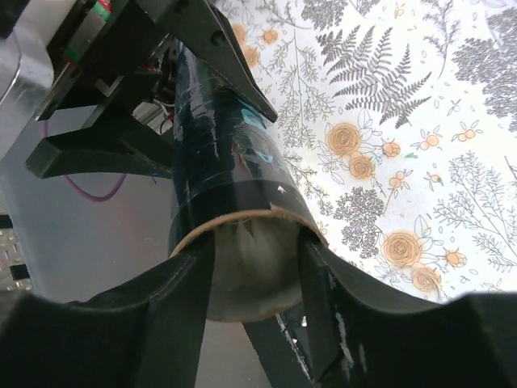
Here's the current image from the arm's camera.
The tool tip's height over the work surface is 10.4 inches.
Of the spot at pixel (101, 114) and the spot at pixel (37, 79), the spot at pixel (37, 79) is higher.
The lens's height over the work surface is 15.8 inches.
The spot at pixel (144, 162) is 9.5 inches above the work surface.
